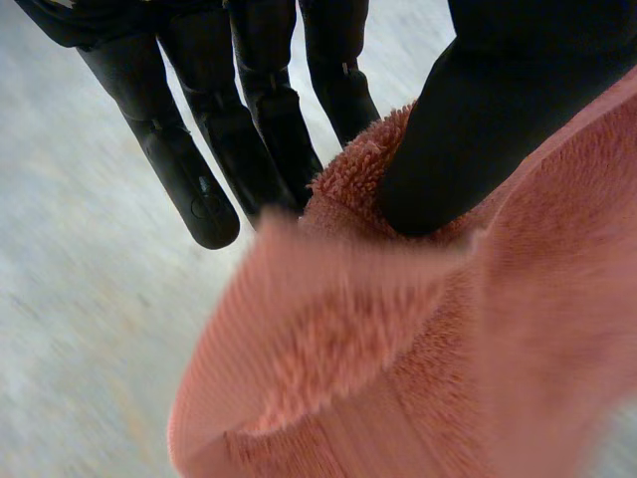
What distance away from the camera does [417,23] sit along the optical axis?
92.8 centimetres

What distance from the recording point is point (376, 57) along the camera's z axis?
0.905 metres
